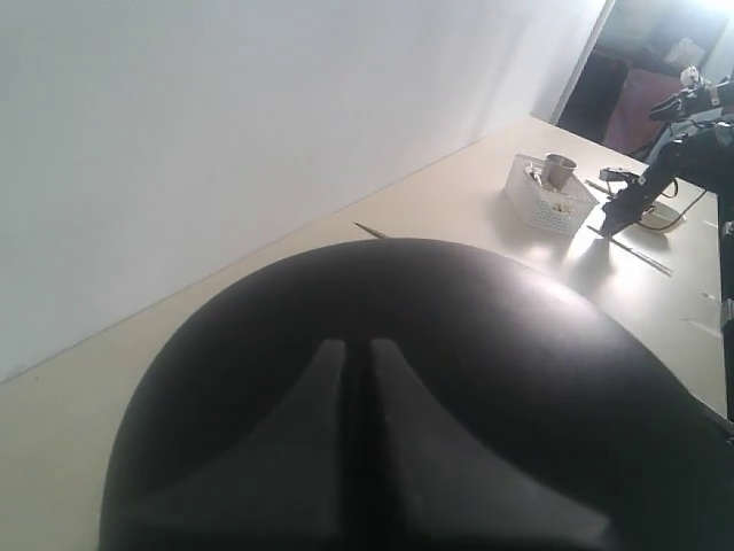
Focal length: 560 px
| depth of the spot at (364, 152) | 94.9 centimeters |
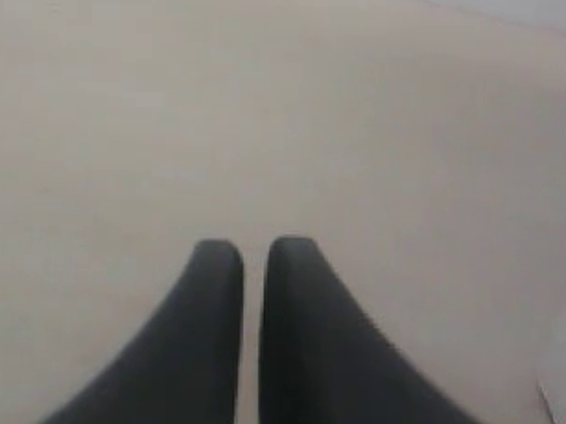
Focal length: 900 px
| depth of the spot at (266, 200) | 45.1 centimeters |
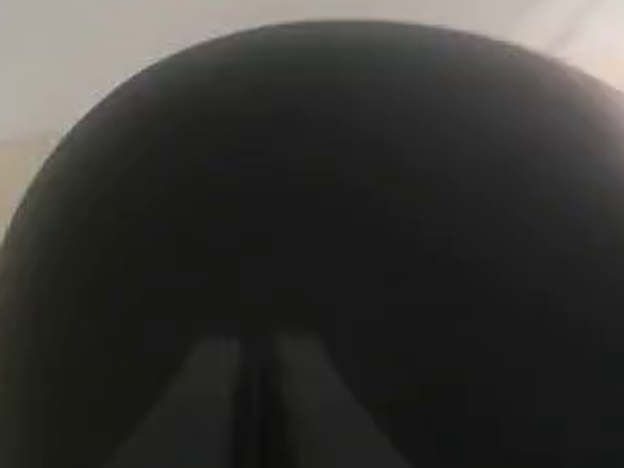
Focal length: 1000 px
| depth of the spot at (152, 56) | 79.8 centimeters |
